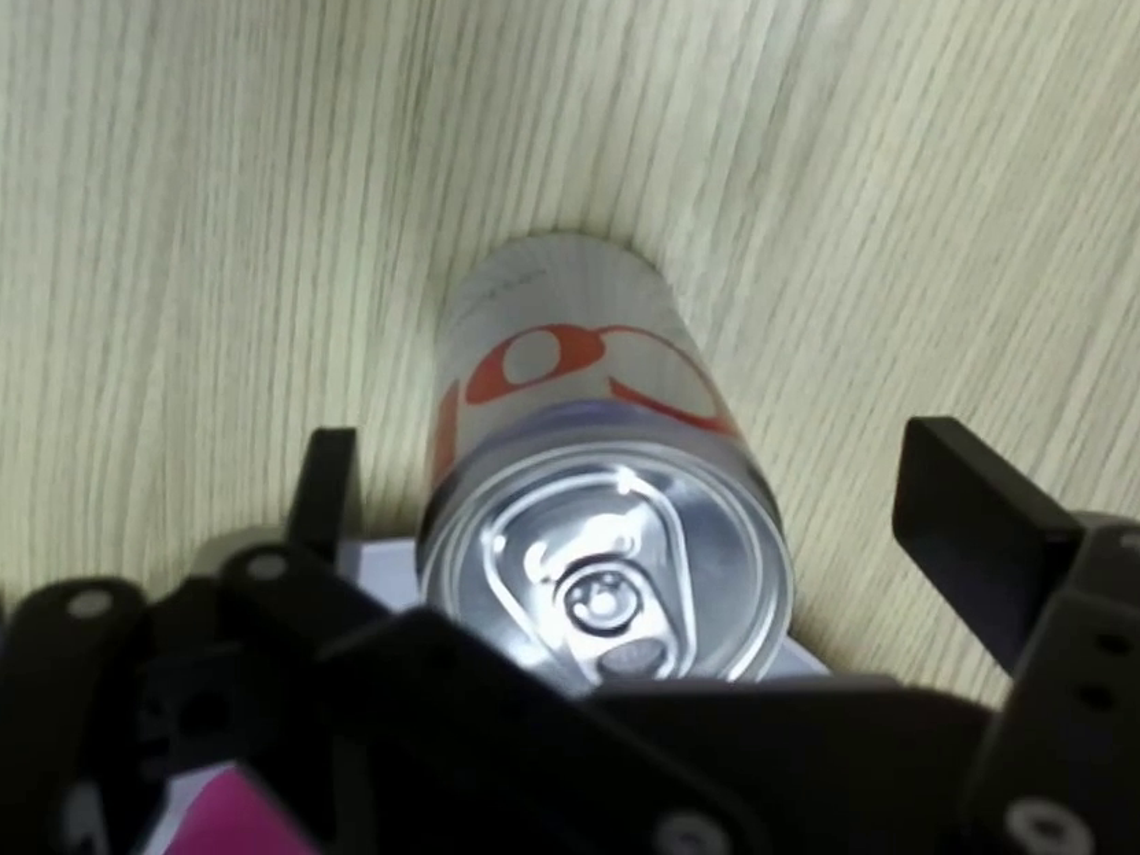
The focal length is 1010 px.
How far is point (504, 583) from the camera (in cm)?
14.9
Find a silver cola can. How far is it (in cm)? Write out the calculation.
Position in the image: (600, 555)
Opposite edges: (431, 476), (746, 448)
Span in pixels = √((746 - 431)² + (476 - 448)²) = 316 px
Real span ≈ 4.8 cm
Depth = focal length · real span / span in pixels = 1010 · 4.8 / 316 = 15.3 cm
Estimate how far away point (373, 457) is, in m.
0.265
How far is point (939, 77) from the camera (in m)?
0.223
